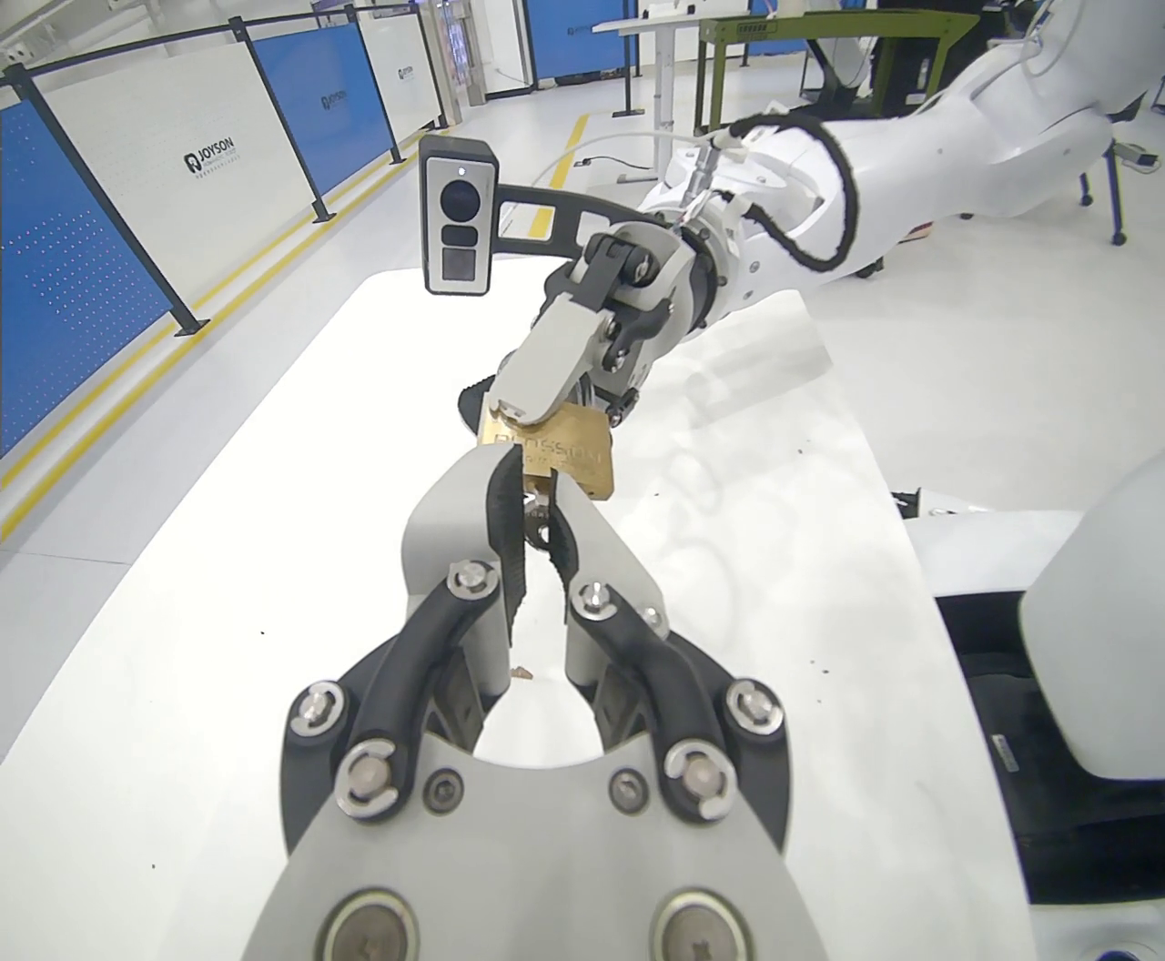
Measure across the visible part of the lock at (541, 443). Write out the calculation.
Actual span ≈ 4.4 cm
Opposite edges: (478, 434), (612, 454)
Span in the image = √((612 − 478)² + (454 − 434)²) = 135 px
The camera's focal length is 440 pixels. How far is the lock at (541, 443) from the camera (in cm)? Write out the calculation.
Distance = focal length × actual span / span in the image = 440 × 4.4 / 135 = 14.3 cm
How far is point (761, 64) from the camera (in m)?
4.126
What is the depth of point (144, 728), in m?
0.260
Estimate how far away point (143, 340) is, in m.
1.973
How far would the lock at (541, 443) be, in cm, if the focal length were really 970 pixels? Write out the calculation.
Distance = focal length × actual span / span in the image = 970 × 4.4 / 135 = 31.6 cm
